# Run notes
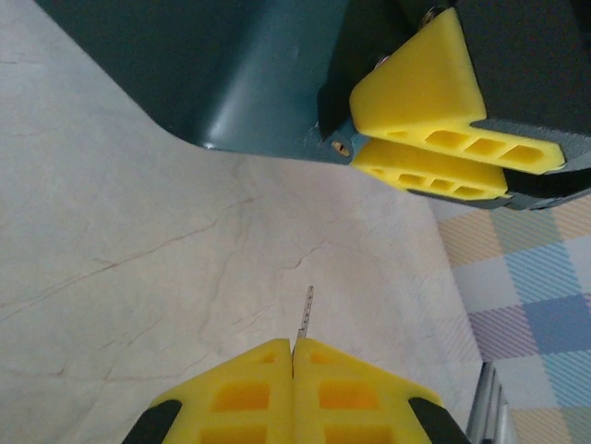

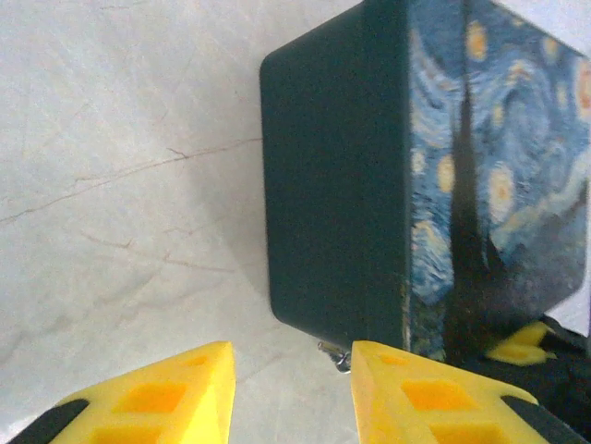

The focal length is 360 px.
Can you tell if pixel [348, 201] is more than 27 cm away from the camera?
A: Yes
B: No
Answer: B
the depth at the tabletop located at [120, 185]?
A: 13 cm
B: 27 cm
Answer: A
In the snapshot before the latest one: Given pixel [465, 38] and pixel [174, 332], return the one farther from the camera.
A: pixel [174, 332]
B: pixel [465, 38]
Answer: A
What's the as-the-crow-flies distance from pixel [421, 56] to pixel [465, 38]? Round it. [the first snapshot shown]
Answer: 1 cm
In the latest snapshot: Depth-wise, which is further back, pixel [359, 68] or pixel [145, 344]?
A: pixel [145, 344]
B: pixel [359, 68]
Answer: A
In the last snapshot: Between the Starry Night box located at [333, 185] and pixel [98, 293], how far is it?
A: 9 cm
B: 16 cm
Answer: A
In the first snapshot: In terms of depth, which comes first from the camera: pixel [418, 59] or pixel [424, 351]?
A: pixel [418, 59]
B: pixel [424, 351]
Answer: A
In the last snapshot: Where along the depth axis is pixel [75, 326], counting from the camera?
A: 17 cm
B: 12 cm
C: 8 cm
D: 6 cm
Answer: B
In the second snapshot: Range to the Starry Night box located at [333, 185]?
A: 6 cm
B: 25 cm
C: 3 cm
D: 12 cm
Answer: D
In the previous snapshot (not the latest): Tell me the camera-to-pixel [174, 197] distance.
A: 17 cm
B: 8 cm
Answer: A
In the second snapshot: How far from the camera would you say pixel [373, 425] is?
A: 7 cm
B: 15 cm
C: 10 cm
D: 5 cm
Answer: A
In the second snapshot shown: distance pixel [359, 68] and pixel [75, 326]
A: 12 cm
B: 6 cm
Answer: A
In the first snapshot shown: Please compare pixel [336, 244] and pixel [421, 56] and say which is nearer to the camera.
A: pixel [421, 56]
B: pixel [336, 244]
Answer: A
